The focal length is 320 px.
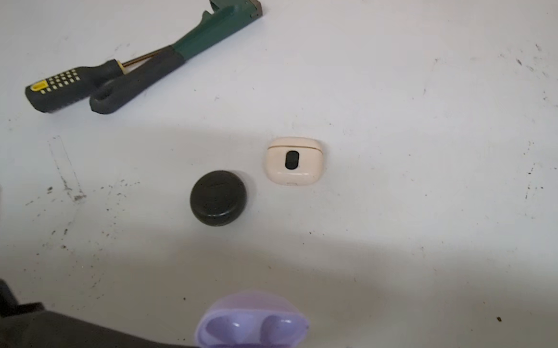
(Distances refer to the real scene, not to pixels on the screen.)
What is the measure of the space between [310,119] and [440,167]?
0.141 m

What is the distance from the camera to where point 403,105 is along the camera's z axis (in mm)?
339

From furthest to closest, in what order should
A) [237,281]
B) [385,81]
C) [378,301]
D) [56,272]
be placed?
[385,81], [56,272], [237,281], [378,301]

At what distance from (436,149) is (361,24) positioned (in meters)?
0.193

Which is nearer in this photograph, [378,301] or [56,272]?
[378,301]

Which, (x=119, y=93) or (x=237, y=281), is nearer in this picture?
(x=237, y=281)

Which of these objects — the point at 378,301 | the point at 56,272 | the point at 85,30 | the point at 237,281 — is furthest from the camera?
the point at 85,30

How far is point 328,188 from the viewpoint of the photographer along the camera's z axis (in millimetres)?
302

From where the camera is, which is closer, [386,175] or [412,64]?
[386,175]

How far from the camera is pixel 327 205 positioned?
0.294m

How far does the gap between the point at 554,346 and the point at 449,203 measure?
0.129 m

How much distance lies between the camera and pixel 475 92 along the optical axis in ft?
1.102

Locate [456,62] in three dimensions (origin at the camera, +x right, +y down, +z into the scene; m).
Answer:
(0.211, -0.123, 0.360)

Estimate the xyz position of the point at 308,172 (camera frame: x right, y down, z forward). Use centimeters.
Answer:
(2.9, -0.1, 29.2)

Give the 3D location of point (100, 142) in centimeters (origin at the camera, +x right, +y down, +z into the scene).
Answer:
(-17.8, -2.9, 36.5)

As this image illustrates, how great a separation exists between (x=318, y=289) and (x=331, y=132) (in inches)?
5.96

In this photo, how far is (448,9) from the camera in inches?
16.10

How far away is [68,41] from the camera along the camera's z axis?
453 mm

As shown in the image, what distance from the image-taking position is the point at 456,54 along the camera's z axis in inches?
14.46

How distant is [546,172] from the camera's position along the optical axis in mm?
279

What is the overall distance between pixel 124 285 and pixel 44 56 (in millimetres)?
309

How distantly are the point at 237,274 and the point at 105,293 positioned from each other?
0.108m

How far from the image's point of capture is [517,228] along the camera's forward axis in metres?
0.257
